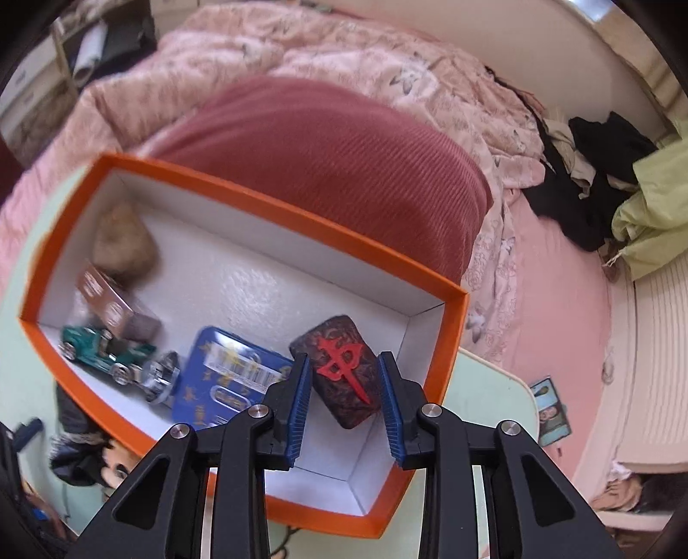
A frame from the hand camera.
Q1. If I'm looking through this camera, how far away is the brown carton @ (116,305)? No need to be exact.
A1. roughly 11 centimeters

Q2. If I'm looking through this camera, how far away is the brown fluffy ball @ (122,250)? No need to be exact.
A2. roughly 12 centimeters

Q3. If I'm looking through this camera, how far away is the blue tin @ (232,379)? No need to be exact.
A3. roughly 12 centimeters

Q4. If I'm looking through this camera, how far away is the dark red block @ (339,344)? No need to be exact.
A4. roughly 14 centimeters

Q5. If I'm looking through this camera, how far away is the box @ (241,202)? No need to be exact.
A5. roughly 12 centimeters

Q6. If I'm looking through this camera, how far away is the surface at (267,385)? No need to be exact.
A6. roughly 12 centimeters

